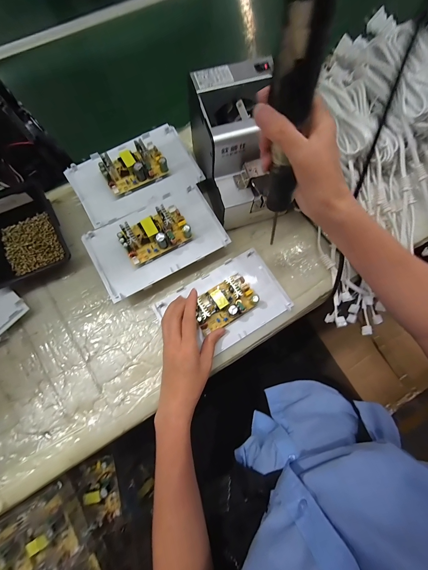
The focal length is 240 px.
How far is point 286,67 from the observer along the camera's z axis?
0.658ft

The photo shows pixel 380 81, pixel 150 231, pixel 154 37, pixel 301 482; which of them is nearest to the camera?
pixel 301 482

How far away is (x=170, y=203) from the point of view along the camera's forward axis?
384 millimetres

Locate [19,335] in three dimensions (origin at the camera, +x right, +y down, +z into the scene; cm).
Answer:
(-30.4, 7.9, 37.1)

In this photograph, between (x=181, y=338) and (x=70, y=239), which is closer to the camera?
(x=181, y=338)

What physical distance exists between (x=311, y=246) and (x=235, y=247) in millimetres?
131

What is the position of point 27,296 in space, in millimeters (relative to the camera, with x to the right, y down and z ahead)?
(-302, 19, 384)

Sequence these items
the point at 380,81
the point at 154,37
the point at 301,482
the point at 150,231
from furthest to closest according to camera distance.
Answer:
the point at 154,37 > the point at 380,81 > the point at 150,231 > the point at 301,482

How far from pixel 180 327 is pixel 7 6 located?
3.418 ft

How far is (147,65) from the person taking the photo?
2.544ft

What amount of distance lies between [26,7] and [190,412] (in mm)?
1147

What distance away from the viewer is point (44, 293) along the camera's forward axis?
0.391 metres

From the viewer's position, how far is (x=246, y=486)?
1.255ft

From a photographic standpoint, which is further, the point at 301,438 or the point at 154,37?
the point at 154,37

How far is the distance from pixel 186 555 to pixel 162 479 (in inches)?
3.13

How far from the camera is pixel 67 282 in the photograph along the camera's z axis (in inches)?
15.66

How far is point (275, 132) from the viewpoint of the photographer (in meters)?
0.229

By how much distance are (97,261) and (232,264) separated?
0.701ft

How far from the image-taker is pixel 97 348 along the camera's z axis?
1.207 ft

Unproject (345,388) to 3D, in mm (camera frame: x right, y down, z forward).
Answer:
(454, 359, 821)

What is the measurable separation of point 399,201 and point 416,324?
22.3cm

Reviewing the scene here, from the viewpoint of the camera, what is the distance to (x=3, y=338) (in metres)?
0.365
